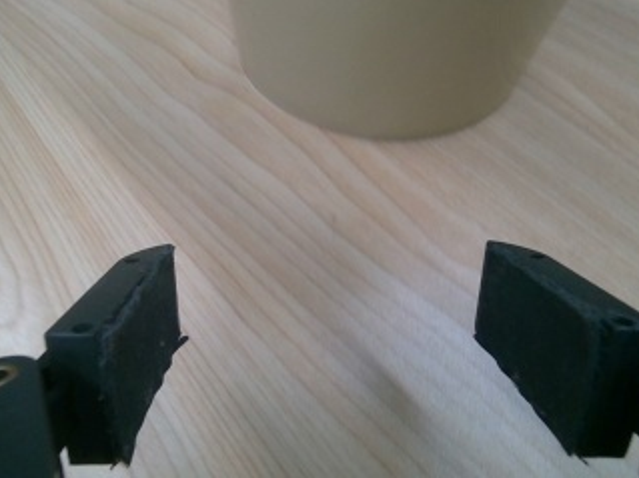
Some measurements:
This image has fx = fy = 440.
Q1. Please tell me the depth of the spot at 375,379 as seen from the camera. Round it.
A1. 13 centimetres

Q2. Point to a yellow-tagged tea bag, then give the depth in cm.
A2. not in view

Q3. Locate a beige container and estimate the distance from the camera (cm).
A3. 395,61, 14 centimetres

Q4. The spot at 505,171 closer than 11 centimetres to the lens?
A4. no

